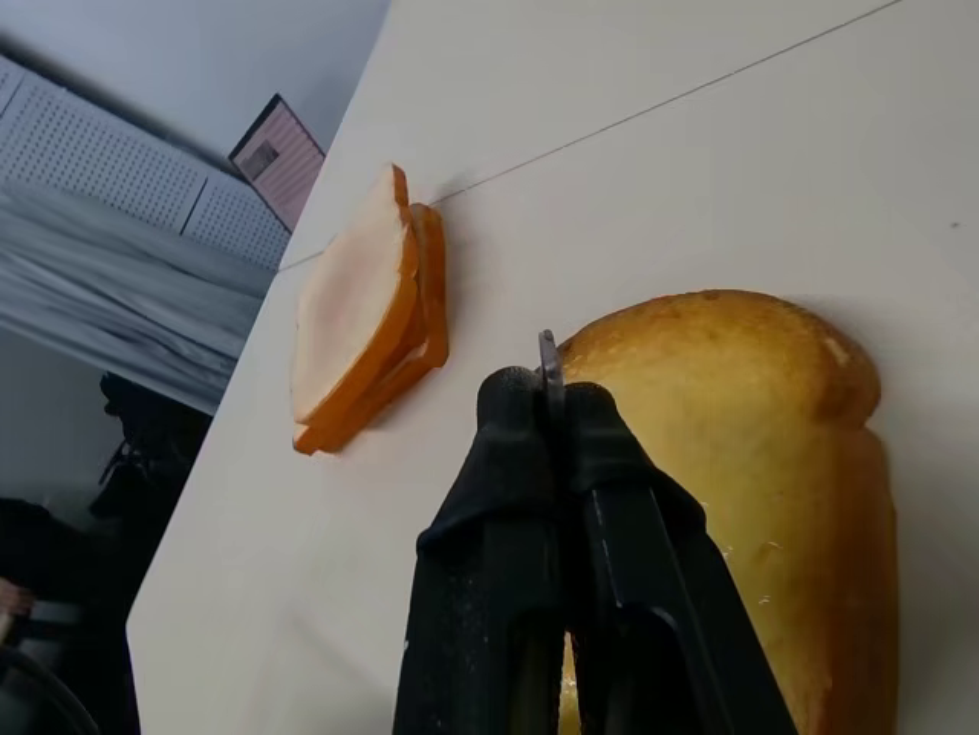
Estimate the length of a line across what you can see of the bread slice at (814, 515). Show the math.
Physical span ≈ 8.7 cm
Edges: (671, 297), (897, 642)
Span in pixels = sqrt((897 - 671)^2 + (642 - 297)^2) = 412 px
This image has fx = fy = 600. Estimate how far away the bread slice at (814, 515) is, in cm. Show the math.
Distance from the camera = focal length * physical span / span in pixels = 600 * 8.7 / 412 = 12.7 cm
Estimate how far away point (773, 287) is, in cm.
15.4
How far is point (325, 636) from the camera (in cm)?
26.7
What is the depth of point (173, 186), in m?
1.363
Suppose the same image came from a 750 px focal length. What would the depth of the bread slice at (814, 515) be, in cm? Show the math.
Distance from the camera = focal length * physical span / span in pixels = 750 * 8.7 / 412 = 15.8 cm
